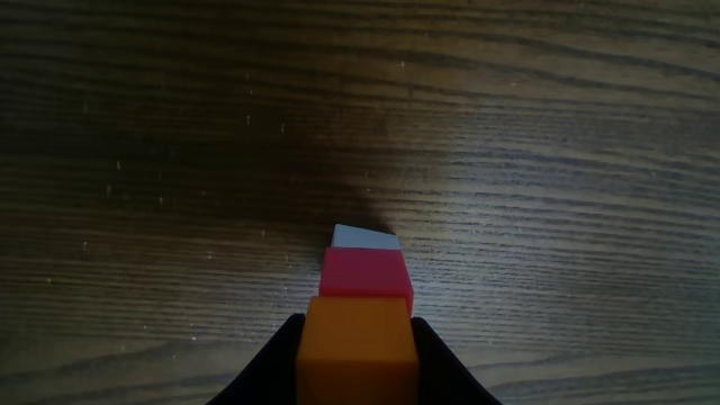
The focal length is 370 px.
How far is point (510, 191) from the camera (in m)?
0.146
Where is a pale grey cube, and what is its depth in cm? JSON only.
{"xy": [366, 237], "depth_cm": 14.5}
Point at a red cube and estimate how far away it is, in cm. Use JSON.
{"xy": [368, 273], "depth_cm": 10.9}
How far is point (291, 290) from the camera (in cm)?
15.6
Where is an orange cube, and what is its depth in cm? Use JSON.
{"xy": [357, 362], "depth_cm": 7.4}
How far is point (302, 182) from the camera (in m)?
0.143
